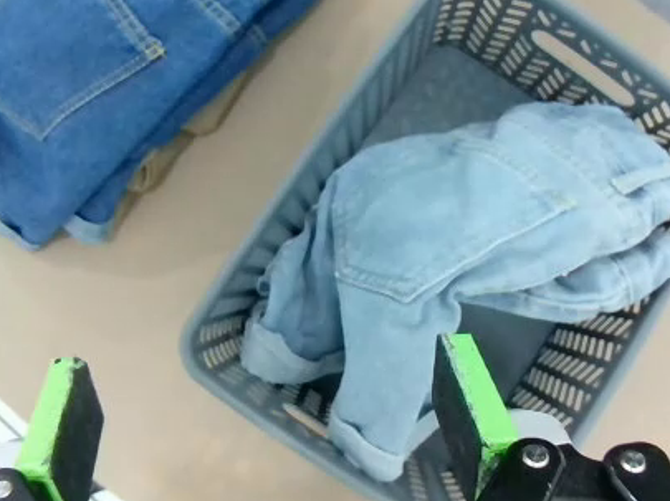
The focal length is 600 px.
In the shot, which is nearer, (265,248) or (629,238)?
(629,238)

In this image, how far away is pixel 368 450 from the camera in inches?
12.26

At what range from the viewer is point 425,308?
0.289m

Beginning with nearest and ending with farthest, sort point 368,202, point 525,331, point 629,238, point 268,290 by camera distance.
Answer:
point 629,238 < point 368,202 < point 268,290 < point 525,331

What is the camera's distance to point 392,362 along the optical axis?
0.290m

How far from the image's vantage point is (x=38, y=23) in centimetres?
36.8

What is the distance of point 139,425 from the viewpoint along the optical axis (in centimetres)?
44.3

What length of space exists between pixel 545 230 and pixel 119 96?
27.8cm

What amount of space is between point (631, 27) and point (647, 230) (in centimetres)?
23.5

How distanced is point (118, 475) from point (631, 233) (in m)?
0.413

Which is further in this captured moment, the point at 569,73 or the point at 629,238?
the point at 569,73

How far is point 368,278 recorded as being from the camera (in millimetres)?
319

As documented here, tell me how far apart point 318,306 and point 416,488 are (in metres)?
0.131

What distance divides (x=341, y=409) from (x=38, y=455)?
0.778 ft

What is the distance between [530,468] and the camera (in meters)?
0.094

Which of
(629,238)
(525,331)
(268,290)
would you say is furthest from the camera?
(525,331)

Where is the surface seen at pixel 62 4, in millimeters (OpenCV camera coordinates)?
(-197, -170, 370)

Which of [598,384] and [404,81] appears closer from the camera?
[598,384]

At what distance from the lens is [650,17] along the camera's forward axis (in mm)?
438

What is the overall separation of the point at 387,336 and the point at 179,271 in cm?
21.3

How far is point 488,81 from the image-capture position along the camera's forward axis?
0.441 metres

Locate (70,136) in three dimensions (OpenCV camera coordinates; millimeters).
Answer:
(-179, -74, 371)

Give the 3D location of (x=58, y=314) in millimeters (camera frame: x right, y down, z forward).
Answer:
(-223, 54, 448)
